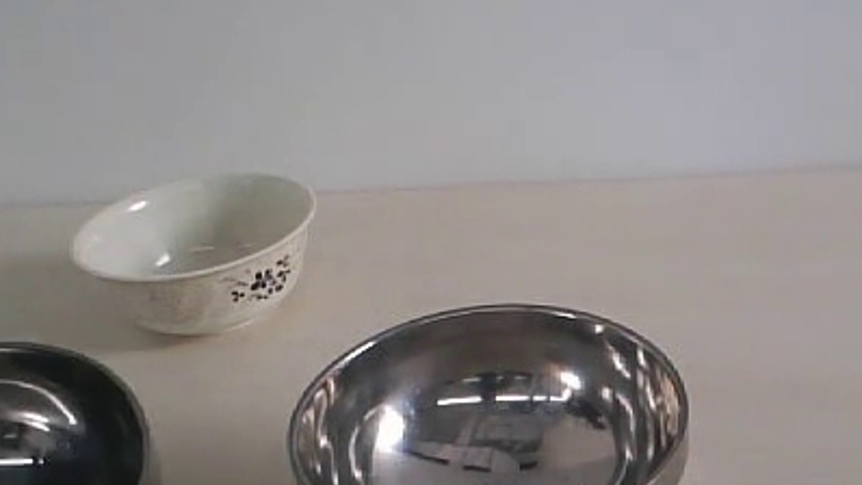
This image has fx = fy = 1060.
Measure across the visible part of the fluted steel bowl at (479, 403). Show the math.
True size: about 13.2 cm
Edge pixels: (289, 442), (685, 446)
Size in pixels = sqrt((685 - 289)^2 + (446 - 442)^2) = 396 px
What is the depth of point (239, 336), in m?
0.565
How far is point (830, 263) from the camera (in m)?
0.578
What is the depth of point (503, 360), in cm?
41.7
